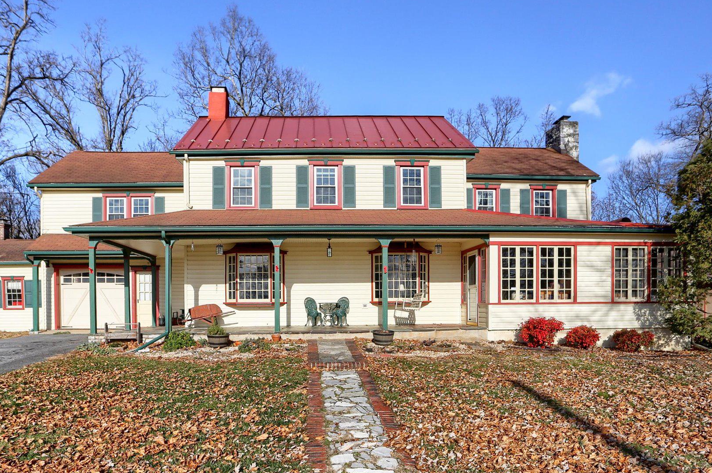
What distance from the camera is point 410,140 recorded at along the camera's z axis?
15.2m

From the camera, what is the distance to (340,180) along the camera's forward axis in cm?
1431

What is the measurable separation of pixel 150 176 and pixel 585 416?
15.7m

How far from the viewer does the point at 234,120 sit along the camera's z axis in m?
16.9

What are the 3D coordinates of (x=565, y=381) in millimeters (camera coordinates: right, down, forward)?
(3641, 2538, 7968)

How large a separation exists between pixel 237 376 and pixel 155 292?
8.78 m

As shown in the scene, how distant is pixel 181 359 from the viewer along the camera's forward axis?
1023 centimetres

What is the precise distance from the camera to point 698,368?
367 inches

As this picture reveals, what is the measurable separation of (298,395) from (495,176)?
40.9 feet

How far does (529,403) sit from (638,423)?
52.5 inches

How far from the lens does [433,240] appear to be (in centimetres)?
1418

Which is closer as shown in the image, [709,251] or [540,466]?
[540,466]

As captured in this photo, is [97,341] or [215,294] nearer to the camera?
[97,341]

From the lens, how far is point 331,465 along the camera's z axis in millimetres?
4669

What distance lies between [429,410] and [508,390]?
1756 millimetres

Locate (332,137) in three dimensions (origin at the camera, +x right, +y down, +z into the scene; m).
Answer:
(-0.82, -3.36, 15.40)

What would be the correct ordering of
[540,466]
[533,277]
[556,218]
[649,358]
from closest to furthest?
[540,466]
[649,358]
[533,277]
[556,218]

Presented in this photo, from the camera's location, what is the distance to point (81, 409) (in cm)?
639

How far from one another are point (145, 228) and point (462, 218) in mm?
8650

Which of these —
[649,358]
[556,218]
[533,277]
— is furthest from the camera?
[556,218]

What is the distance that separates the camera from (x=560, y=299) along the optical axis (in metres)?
12.7

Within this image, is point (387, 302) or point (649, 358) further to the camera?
point (387, 302)

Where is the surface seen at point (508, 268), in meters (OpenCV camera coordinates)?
(4.18, 0.88, 12.57)
